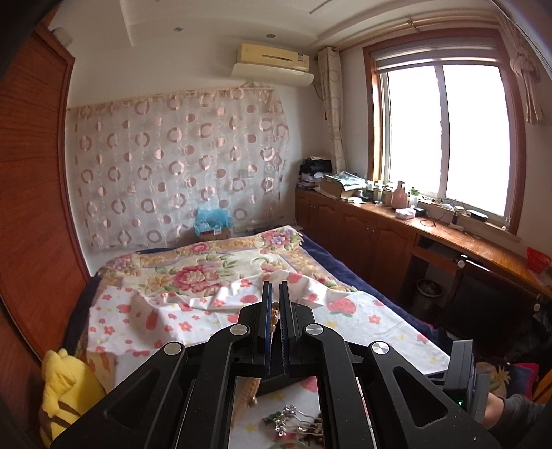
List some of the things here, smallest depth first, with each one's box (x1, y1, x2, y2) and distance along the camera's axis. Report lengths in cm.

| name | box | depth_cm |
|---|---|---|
| floral blanket | [84, 226, 448, 448] | 76.1 |
| trash can | [412, 279, 443, 321] | 135.0 |
| pink bottle | [391, 181, 408, 209] | 148.8 |
| white air conditioner | [231, 44, 314, 87] | 155.4 |
| patterned curtain | [67, 88, 289, 249] | 164.2 |
| patterned curtain | [318, 47, 346, 173] | 164.9 |
| cardboard box | [320, 179, 356, 199] | 184.3 |
| cardboard box | [200, 228, 231, 241] | 196.6 |
| blue plastic bag | [194, 208, 232, 237] | 205.5 |

